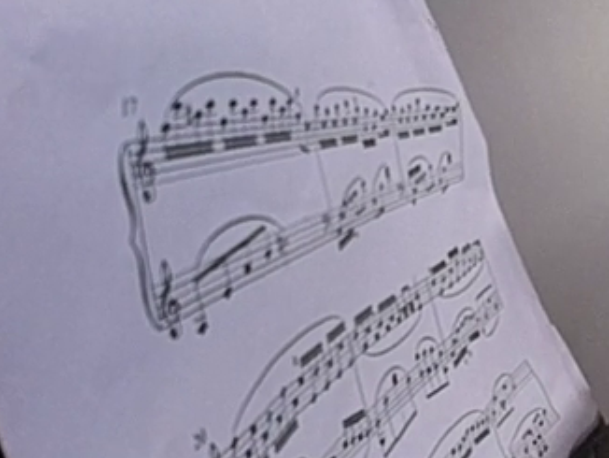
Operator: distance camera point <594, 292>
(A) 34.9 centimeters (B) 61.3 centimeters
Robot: B
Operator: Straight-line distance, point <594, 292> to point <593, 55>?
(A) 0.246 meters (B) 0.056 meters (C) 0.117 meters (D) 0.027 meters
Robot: A
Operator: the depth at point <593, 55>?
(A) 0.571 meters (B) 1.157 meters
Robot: A
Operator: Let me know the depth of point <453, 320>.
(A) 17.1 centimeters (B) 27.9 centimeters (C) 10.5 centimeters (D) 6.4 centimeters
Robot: A
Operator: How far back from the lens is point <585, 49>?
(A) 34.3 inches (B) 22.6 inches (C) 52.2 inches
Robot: B
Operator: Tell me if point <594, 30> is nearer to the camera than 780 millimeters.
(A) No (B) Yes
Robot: B
